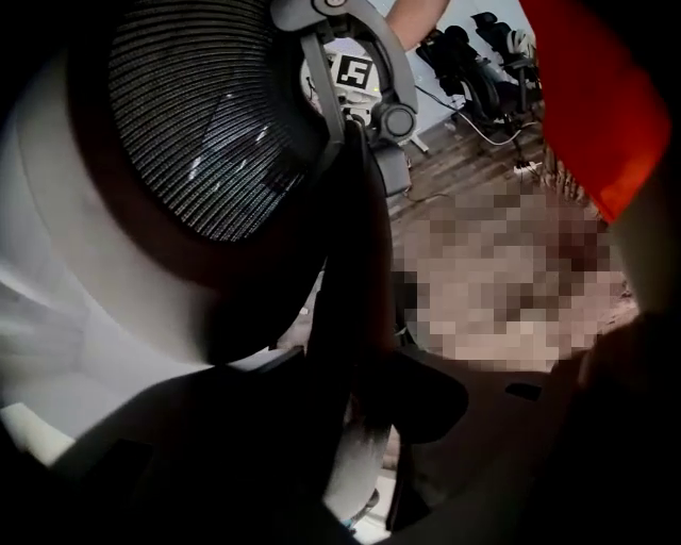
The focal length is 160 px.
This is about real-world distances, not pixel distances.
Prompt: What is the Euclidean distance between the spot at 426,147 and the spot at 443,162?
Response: 16.8 inches

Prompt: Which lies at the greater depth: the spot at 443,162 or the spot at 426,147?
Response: the spot at 426,147

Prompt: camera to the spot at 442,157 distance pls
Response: 48.4 inches

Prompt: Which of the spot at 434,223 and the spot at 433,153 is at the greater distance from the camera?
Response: the spot at 433,153

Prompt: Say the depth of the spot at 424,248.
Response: 42.1 inches

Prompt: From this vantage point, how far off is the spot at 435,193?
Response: 45.5 inches

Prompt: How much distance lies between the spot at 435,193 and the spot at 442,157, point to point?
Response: 20.6 inches

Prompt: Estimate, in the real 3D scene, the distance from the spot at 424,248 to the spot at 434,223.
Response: 9.0 inches

